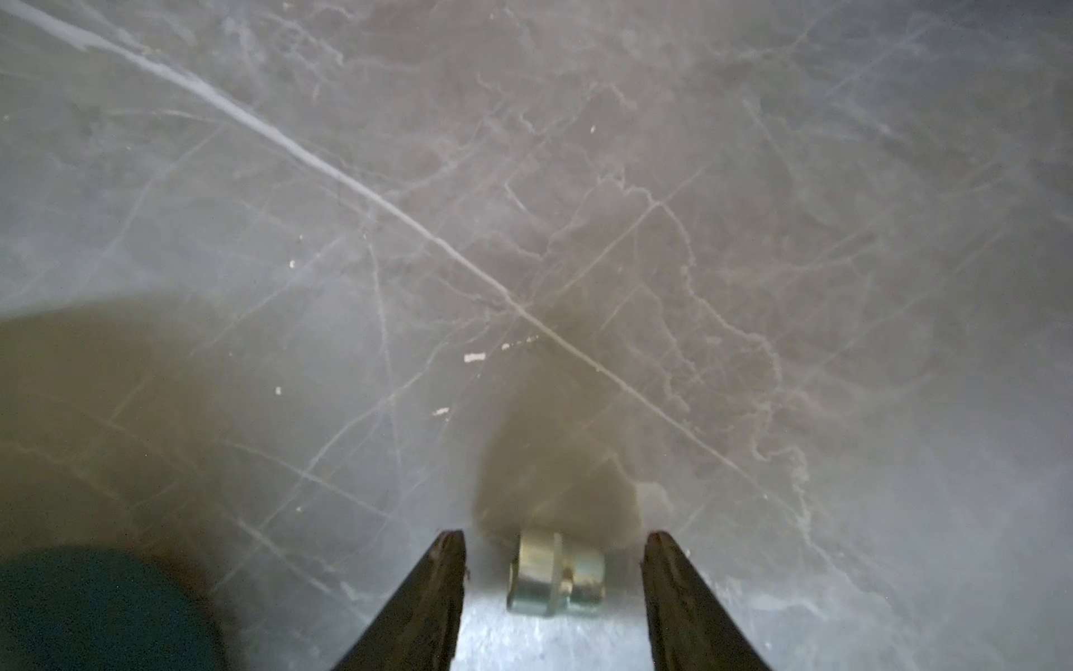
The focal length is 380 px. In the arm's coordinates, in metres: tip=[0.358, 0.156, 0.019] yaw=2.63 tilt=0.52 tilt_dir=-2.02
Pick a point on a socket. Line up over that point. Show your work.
Socket: at (554, 575)
Going straight down, the gripper lands at: (546, 530)
Gap right in the image ~ 0.003 m
Gap up in the image ~ -0.011 m
Image right, in the arm's axes = (cos(yaw), sin(yaw)) = (cos(2.63), sin(2.63)) = (-0.872, 0.490)
Image up, in the arm's axes = (-sin(yaw), cos(yaw)) = (-0.490, -0.872)
Move = gap right * image right + gap up * image up = 0.003 * (-0.872, 0.490) + (-0.011) * (-0.490, -0.872) = (0.003, 0.011) m
New position = tip + move = (0.358, 0.156) + (0.003, 0.011) = (0.361, 0.167) m
Distance to move = sqrt(0.003**2 + 0.011**2) = 0.011 m
Lined up before the move (within 0.02 m)? 0.011 < 0.02, so yes
